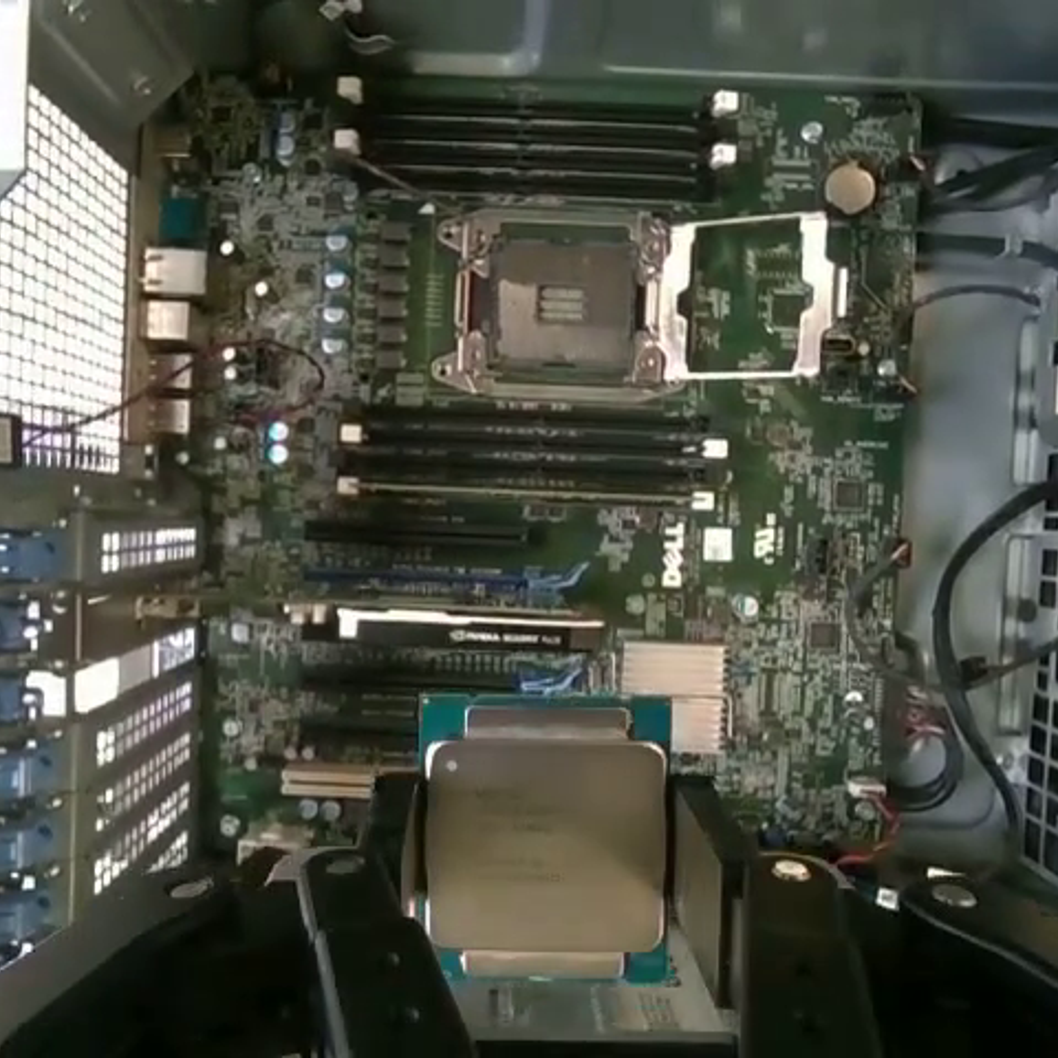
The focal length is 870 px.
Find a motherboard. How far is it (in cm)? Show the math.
Position in the image: (547, 428)
Opposite edges: (190, 465), (900, 453)
Size in pixels = √((900 - 190)² + (465 - 453)²) = 710 px
Physical size ≈ 29.3 cm
Distance from the camera = focal length × physical size / size in pixels = 870 × 29.3 / 710 = 35.9 cm
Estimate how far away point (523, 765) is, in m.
0.156
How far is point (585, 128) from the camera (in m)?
0.352
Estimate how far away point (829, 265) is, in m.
0.322
